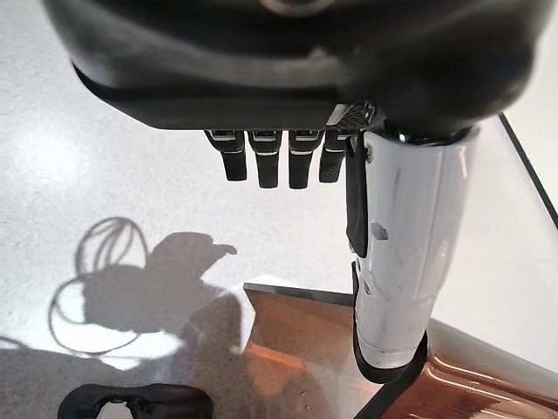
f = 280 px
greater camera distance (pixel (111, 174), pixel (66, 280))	Pixel (111, 174).
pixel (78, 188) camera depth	41.6 cm.
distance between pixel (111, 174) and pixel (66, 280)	16.5 cm.
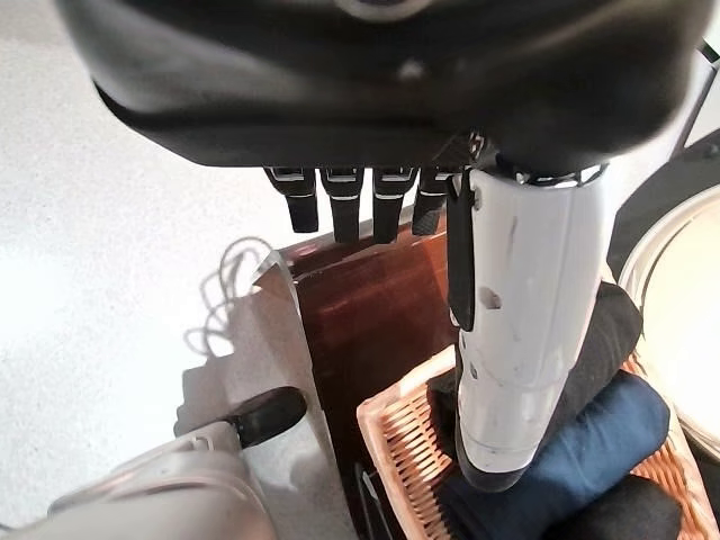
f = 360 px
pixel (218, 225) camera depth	59.8 cm.
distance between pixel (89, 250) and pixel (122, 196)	9.4 cm.
